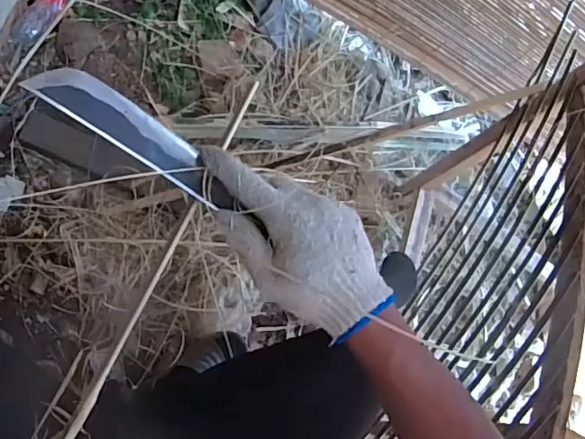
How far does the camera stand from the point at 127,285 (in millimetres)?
943

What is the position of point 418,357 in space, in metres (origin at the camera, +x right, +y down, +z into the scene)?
(0.101, 0.105, 0.414)

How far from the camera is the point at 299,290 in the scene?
1.398ft

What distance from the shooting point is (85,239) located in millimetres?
936

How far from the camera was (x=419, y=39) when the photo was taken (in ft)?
4.390

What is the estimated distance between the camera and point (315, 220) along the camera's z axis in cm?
42.4

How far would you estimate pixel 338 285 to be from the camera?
42.6 cm

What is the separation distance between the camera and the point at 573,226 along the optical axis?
2.429 ft

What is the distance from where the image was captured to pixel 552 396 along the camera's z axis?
63.0 centimetres

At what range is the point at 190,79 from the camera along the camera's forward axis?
3.747 ft
